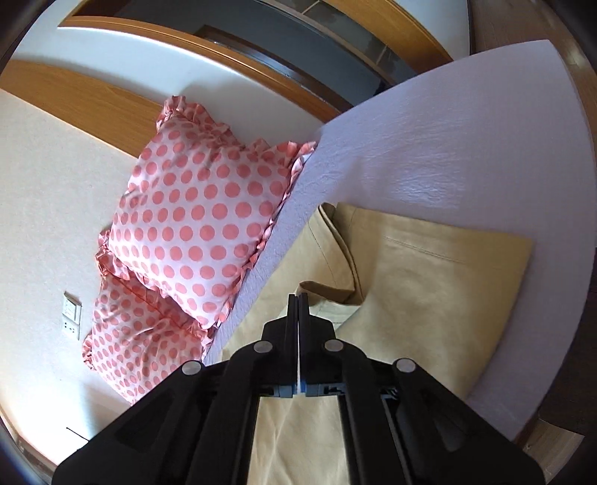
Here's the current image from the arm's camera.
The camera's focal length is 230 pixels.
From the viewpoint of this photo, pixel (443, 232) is 4.3 in away.
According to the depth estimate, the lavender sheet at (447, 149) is 5.0 in from the camera.
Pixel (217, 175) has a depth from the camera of 16.0 in.
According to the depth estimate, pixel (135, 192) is 16.9 in from the camera.
